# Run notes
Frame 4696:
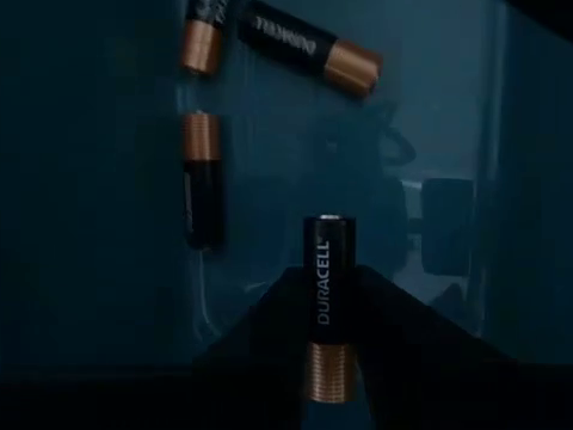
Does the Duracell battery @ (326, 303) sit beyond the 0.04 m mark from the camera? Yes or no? Yes
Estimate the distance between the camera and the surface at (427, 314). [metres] The surface at (427, 314) sits about 0.075 m away.
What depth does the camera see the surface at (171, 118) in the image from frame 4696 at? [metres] Close to 0.137 m.
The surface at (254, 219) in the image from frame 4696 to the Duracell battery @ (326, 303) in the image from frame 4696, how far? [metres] It comes to 0.058 m.
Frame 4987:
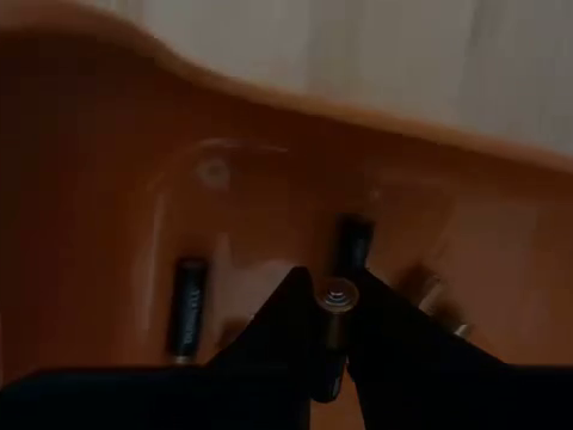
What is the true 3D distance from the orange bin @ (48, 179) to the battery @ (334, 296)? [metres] Around 0.093 m, point to point.
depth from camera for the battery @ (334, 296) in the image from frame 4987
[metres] Its depth is about 0.086 m.
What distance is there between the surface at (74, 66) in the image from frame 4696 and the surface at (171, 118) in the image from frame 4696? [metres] About 0.040 m apart.
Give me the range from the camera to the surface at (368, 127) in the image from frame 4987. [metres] 0.118 m from the camera.
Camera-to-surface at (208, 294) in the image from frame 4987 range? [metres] It's about 0.131 m away.
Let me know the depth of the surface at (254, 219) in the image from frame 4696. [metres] The depth is 0.147 m.
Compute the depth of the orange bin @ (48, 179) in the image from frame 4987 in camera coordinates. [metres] 0.117 m.
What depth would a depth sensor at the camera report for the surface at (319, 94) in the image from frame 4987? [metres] Approximately 0.115 m.
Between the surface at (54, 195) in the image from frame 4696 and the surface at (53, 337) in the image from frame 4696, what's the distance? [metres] Best guess: 0.035 m.
